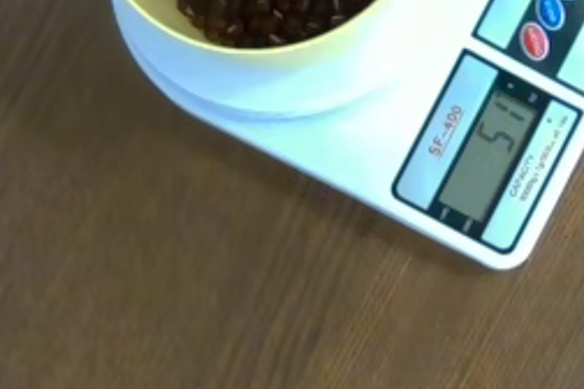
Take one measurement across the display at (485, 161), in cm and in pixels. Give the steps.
Actual size ~ 5.2 cm
Endpoints: (459, 212), (518, 100)
Size in the image = sqrt((518 - 459)**2 + (212 - 100)**2) = 127 px
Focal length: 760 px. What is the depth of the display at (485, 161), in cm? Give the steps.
Distance = focal length * actual size / size in the image = 760 * 5.2 / 127 = 31.1 cm
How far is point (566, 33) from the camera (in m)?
0.31
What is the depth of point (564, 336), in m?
0.32
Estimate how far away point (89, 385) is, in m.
0.33
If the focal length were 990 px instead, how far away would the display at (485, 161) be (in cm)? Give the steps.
Distance = focal length * actual size / size in the image = 990 * 5.2 / 127 = 40.5 cm
